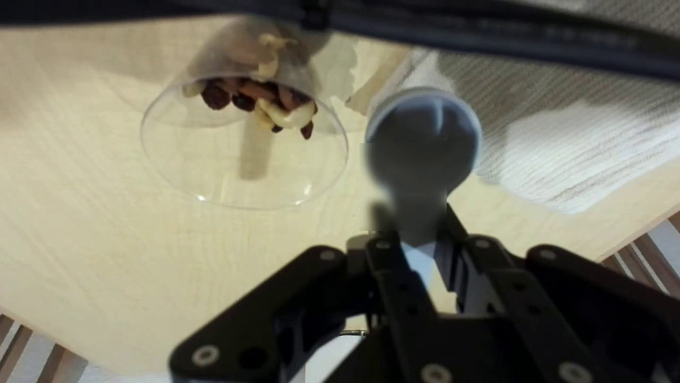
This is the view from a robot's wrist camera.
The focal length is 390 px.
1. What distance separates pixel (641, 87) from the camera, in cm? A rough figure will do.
Approximately 22 cm.
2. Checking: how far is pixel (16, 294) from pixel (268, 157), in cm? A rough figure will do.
Looks like 40 cm.
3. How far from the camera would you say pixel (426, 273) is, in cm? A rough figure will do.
Looks like 17 cm.
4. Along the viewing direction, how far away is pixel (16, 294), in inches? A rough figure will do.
About 18 in from the camera.
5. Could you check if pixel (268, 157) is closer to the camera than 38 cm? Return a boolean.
true
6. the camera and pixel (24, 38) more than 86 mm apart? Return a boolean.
true
